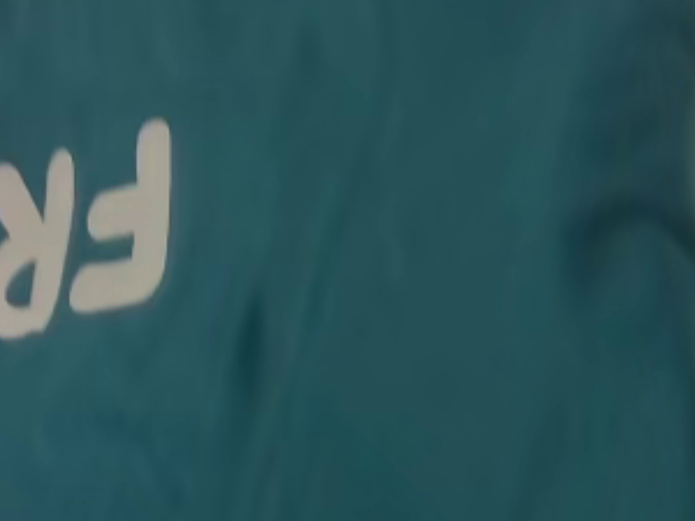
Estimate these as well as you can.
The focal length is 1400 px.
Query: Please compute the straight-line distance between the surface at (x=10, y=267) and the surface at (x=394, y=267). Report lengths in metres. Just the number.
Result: 0.133
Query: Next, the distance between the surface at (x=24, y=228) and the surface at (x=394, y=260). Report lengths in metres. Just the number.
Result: 0.131
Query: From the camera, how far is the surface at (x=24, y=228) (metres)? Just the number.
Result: 0.389
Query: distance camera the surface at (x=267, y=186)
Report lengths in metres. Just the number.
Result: 0.336
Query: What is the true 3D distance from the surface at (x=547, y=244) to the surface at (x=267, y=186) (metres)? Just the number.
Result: 0.084
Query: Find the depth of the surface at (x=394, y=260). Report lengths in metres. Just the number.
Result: 0.304
